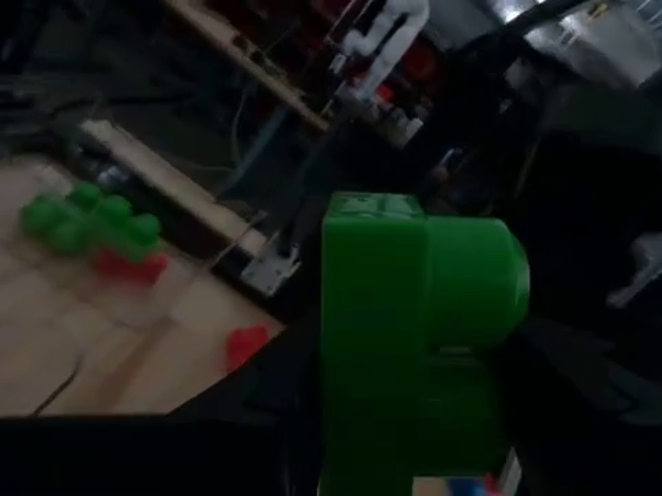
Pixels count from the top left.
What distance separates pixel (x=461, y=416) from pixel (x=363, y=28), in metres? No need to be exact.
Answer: 2.65 m
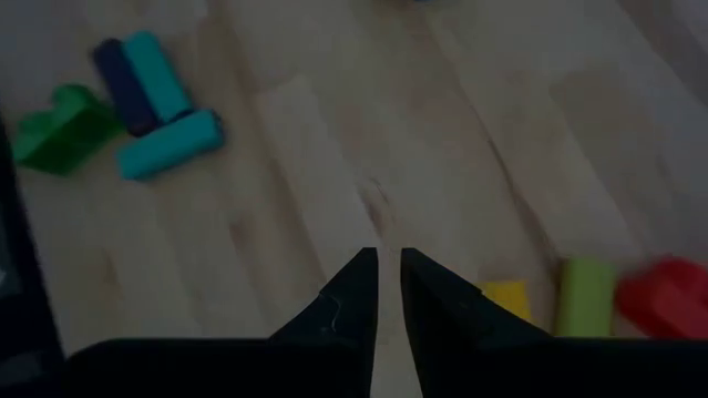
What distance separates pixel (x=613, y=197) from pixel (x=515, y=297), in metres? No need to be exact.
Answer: 0.09 m
